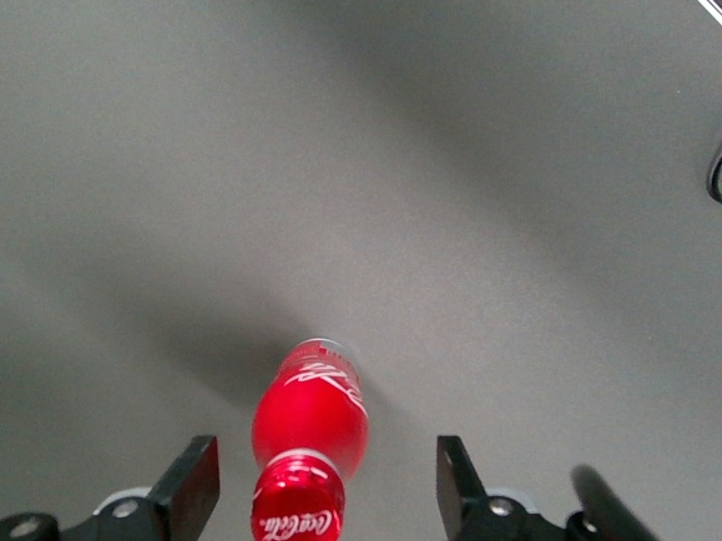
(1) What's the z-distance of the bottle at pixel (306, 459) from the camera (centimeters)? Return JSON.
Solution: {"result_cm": 14.4}
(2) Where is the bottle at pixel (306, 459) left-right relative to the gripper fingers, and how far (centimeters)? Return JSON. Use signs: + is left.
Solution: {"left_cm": 0.4}
